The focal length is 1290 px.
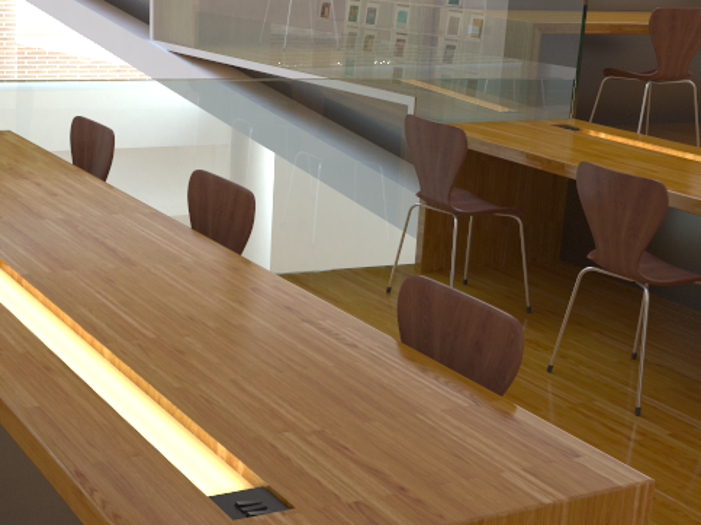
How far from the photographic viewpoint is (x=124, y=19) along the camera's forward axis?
30.2 feet

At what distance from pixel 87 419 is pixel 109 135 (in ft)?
7.23

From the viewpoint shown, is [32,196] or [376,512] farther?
[32,196]

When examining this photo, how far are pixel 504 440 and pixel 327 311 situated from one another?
27.3 inches

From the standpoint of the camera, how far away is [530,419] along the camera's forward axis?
80.7 inches

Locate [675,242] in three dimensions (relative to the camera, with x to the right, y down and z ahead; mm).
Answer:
(1259, -74, 5036)

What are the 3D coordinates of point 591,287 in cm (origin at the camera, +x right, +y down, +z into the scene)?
(97, 10, 520)

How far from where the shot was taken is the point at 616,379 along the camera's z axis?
412 cm

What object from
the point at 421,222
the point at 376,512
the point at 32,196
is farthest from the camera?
the point at 421,222

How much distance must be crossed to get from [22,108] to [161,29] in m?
4.15

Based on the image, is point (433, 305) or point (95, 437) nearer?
point (95, 437)

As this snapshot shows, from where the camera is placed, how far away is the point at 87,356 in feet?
7.51

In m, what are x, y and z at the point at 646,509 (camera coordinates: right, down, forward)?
(0.43, 0.36, 1.85)

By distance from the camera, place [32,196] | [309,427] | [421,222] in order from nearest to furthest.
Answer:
[309,427]
[32,196]
[421,222]

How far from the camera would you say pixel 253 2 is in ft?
24.9

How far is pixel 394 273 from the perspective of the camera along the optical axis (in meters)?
4.92

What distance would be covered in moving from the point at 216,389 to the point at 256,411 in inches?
4.5

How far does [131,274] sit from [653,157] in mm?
2495

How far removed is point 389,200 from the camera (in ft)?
17.3

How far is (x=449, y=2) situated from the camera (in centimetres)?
615

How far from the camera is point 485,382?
7.64 ft

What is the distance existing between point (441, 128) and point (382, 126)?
641mm

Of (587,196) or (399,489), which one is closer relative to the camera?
(399,489)
